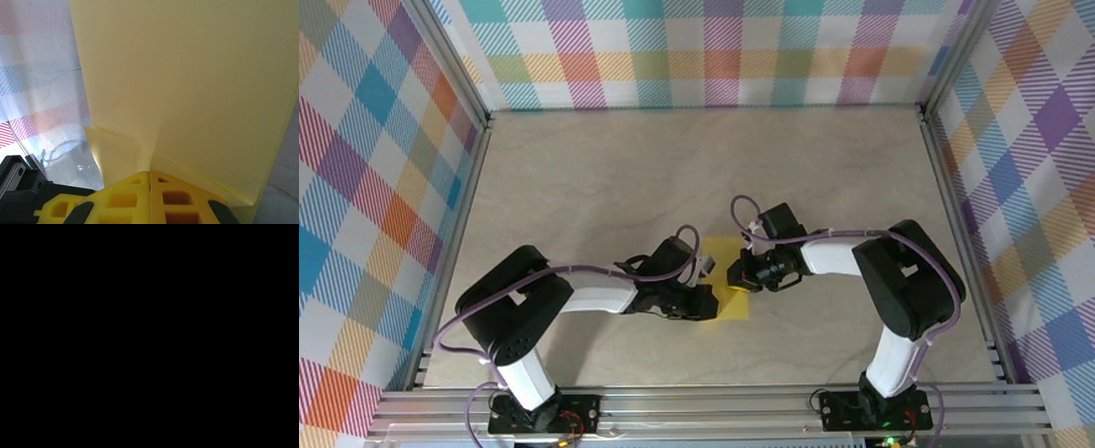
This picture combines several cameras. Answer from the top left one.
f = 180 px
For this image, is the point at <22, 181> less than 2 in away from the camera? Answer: No
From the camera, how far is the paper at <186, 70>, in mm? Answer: 59 mm
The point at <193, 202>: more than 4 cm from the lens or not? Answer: Yes
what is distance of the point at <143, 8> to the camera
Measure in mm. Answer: 63 mm
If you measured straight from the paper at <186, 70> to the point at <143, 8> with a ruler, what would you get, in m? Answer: 0.027 m
